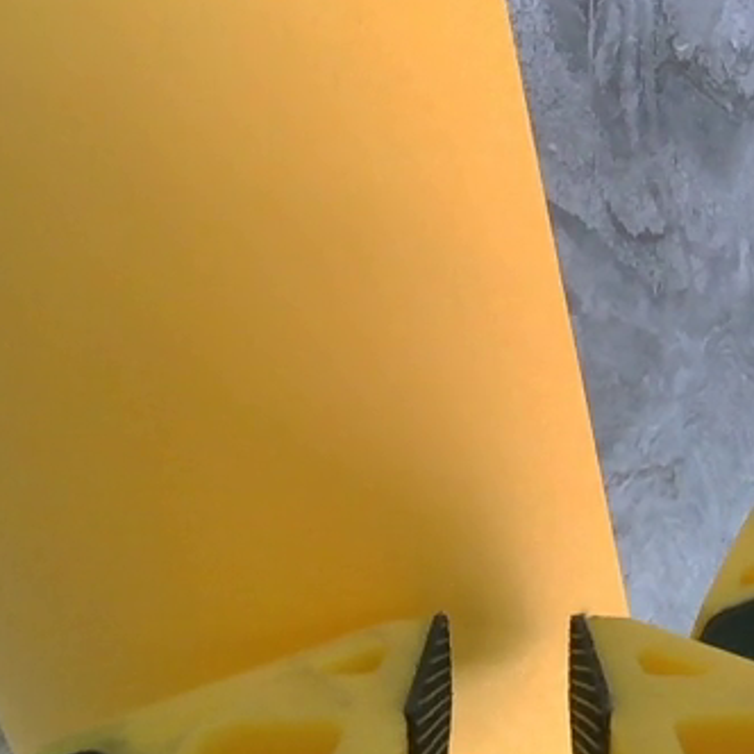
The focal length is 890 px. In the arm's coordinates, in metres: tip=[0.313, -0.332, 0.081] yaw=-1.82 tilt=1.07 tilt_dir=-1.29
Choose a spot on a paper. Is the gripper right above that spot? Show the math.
Paper: pixel (164, 228)
Going straight down, the gripper lands at: (128, 576)
Offset right in the picture ≈ -0.030 m, after correcting for the viewing angle (in raw pixels, the point is right of the landing spot)
Offset up in the picture ≈ 0.044 m
Picture right, in the arm's axes = (cos(yaw), sin(yaw)) = (cos(-1.82), sin(-1.82)) = (-0.247, -0.969)
Picture up, in the arm's axes = (-sin(yaw), cos(yaw)) = (0.969, -0.247)
Move = offset right × picture right + offset up × picture up = -0.030 × (-0.247, -0.969) + 0.044 × (0.969, -0.247) = (0.050, 0.018) m
Target = tip + move = (0.313, -0.332) + (0.050, 0.018) = (0.363, -0.314) m
Length of the move = √(0.050² + 0.018²) = 0.053 m
Lined up (within 0.02 m)? 0.053 ≥ 0.02, so no
